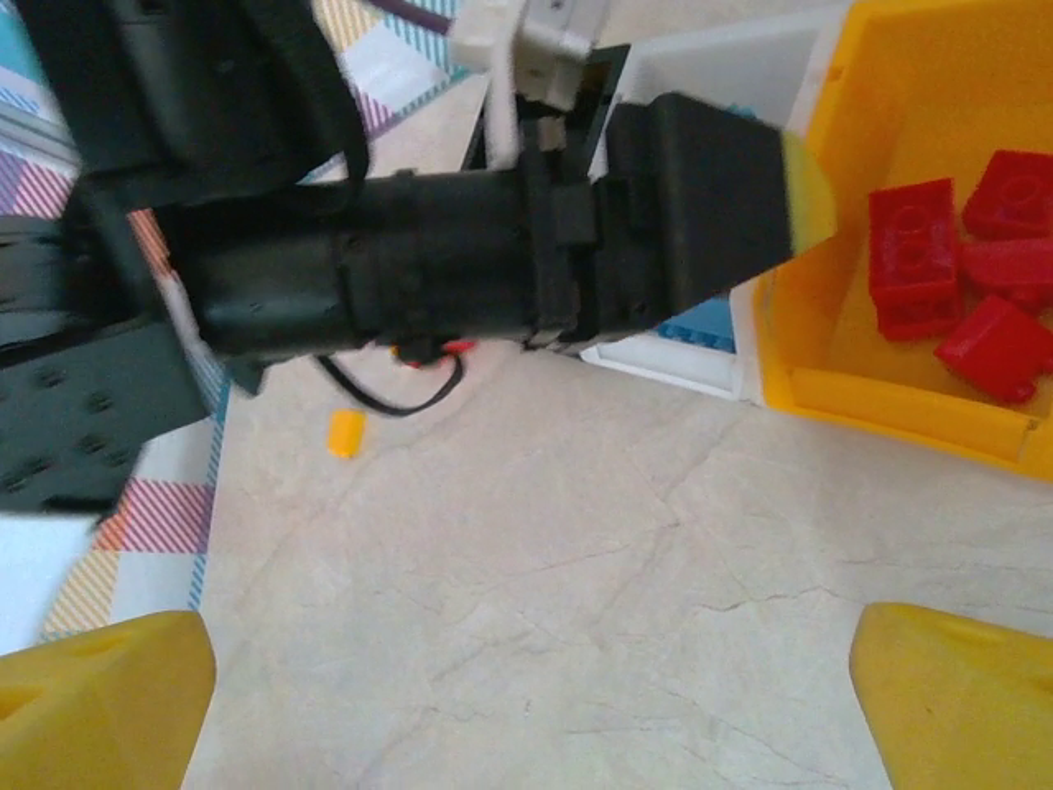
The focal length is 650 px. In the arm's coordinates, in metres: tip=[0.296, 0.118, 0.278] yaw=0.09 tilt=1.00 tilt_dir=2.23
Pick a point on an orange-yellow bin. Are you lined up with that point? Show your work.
Orange-yellow bin: at (938, 83)
Where the gripper would land if lowered straight down: (915, 621)
Offset right in the image: about 0.059 m
Offset up in the image: about 0.234 m
Image right, in the arm's axes = (cos(yaw), sin(yaw)) = (cos(0.09), sin(0.09)) = (0.996, 0.090)
Image up, in the arm's axes = (-sin(yaw), cos(yaw)) = (-0.090, 0.996)
Move = offset right * image right + offset up * image up = 0.059 * (0.996, 0.090) + 0.234 * (-0.090, 0.996) = (0.038, 0.238) m
New position = tip + move = (0.296, 0.118) + (0.038, 0.238) = (0.334, 0.356) m
Distance to move = sqrt(0.038^2 + 0.238^2) = 0.241 m
Lined up (within 0.02 m)? 0.241 >= 0.02, so no
